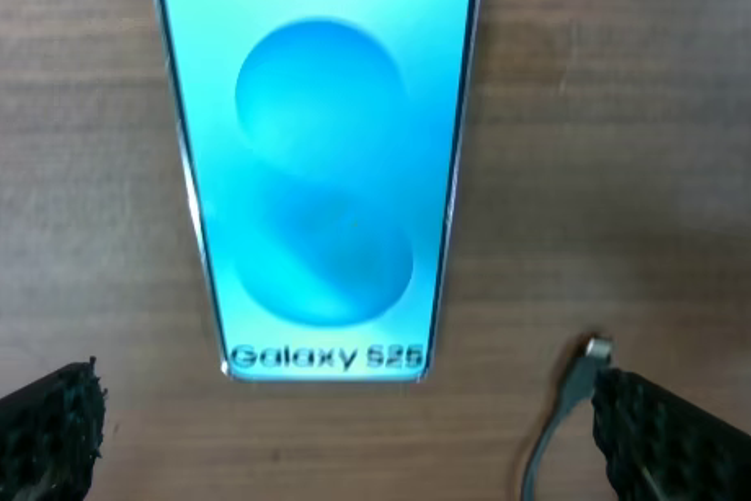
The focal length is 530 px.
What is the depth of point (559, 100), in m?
0.138
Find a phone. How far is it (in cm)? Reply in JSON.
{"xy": [315, 4], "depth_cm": 11.6}
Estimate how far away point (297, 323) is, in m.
0.167
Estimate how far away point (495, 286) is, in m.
0.171
